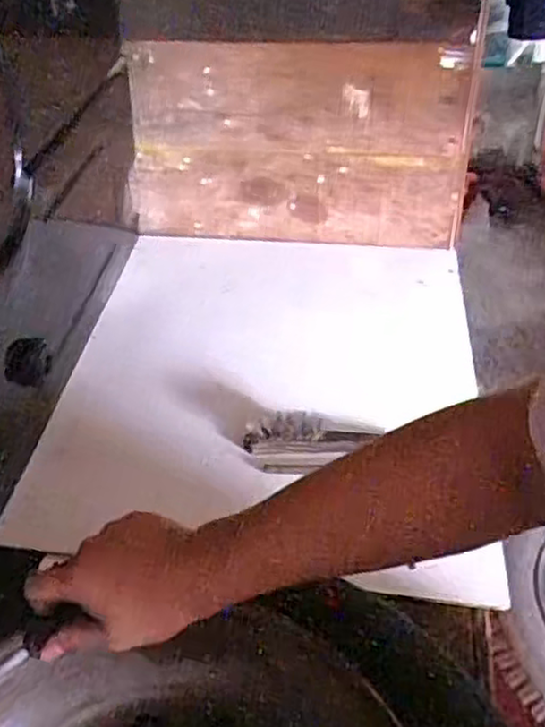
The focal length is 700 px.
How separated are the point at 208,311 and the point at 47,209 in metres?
0.329

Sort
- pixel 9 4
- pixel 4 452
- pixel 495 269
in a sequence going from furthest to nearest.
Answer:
1. pixel 495 269
2. pixel 9 4
3. pixel 4 452

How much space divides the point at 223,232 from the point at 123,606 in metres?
0.827

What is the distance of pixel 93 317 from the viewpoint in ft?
3.569

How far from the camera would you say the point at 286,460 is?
87.7 centimetres

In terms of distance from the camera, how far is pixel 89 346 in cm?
107.1

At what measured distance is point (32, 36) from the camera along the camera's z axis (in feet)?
3.325

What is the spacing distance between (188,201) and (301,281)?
0.239 metres

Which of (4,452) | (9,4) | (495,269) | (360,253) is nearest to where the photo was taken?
(4,452)

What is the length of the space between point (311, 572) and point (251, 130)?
79.7 centimetres

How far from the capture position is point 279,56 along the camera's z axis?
98.7cm

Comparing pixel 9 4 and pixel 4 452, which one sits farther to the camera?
pixel 9 4

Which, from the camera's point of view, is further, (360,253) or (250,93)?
(360,253)

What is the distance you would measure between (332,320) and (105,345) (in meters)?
0.370

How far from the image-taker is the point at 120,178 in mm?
1158

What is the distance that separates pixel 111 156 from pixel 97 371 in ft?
1.208

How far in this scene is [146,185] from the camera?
116.3cm

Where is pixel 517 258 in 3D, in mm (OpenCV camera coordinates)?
(728, -317, 2122)

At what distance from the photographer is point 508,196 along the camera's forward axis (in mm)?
2216

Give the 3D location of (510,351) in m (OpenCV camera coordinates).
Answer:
(0.594, -0.035, 1.817)

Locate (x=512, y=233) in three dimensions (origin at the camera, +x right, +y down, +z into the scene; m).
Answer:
(0.734, -0.402, 2.175)

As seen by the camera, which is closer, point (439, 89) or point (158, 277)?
point (439, 89)

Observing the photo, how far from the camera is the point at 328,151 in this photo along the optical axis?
108.5 centimetres
